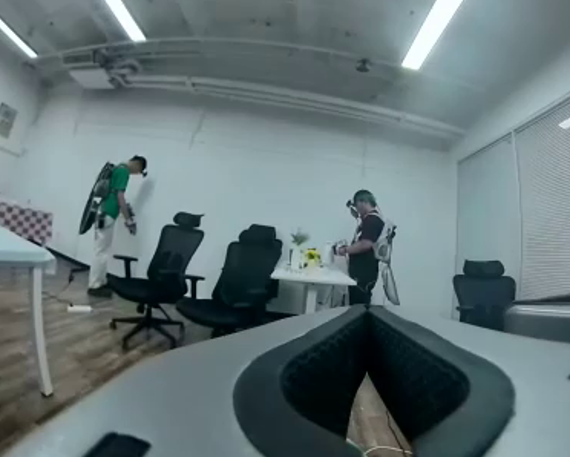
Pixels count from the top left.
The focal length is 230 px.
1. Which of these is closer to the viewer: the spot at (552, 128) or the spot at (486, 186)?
the spot at (552, 128)
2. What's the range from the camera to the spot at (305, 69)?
roughly 2.85 m
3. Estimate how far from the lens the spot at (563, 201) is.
roughly 0.93 m
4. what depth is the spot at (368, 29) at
roughly 2.14 m
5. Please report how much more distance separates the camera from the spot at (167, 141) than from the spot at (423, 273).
roughly 0.55 m
